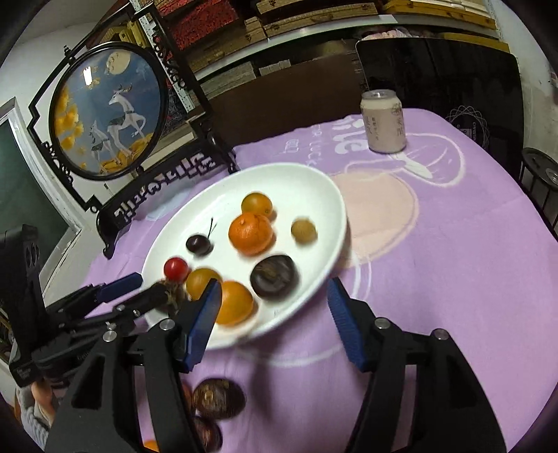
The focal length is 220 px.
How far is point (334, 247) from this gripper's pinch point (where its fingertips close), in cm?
5.9

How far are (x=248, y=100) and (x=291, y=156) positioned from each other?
2.505ft

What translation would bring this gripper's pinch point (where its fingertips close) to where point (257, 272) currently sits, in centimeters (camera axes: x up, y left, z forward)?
(0.0, 1.6, 4.4)

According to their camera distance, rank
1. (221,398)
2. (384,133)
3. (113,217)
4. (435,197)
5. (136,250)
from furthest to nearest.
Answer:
(113,217) → (136,250) → (384,133) → (435,197) → (221,398)

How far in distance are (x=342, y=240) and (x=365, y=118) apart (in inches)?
8.57

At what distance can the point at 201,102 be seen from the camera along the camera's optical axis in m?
0.348

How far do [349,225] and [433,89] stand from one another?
2.347m

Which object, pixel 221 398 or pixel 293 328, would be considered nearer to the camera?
pixel 221 398

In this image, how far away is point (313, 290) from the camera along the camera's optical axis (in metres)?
0.140

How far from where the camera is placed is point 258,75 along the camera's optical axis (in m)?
0.877

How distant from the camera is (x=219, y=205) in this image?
316 millimetres

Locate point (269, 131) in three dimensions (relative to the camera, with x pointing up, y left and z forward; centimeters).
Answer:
(49.2, 3.2, 101.5)

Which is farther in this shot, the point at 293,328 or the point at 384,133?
the point at 384,133

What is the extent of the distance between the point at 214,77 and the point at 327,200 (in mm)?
1080

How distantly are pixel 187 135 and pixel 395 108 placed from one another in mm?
1089

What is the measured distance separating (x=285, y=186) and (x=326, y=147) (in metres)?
0.143

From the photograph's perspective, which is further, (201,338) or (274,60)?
(274,60)

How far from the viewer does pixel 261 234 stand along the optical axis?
8.30 inches

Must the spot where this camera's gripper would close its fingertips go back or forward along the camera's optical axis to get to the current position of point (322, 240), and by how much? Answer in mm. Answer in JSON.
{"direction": "forward", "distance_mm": 67}

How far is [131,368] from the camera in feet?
0.191

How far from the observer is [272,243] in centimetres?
23.1

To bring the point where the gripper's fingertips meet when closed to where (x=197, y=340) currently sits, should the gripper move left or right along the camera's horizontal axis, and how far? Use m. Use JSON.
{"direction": "left", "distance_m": 0.034}

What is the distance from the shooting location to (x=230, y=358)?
156 mm

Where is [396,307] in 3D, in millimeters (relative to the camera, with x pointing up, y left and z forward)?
(-60, -91, 135)

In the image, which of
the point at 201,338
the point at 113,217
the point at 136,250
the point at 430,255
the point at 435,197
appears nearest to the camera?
the point at 201,338

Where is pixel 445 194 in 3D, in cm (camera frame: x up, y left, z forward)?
(3.7, -18.9, 18.2)

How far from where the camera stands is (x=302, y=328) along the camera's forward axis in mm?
156
